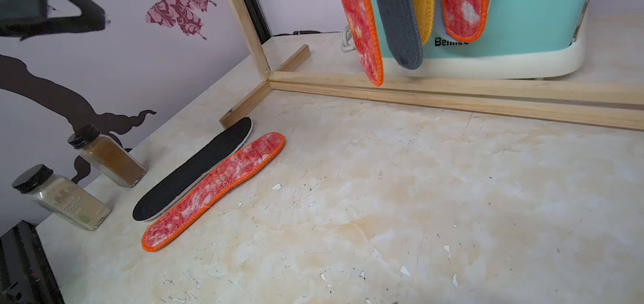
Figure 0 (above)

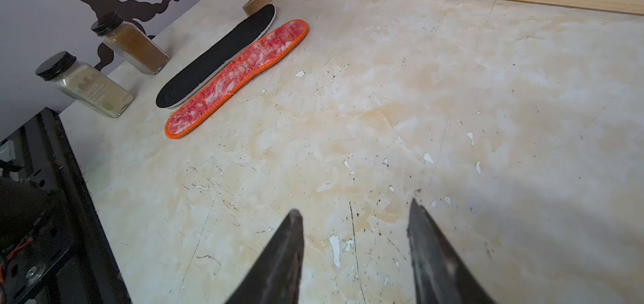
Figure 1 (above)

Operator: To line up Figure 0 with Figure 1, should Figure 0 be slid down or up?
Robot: up
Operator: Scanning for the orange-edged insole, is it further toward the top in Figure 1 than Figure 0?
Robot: yes
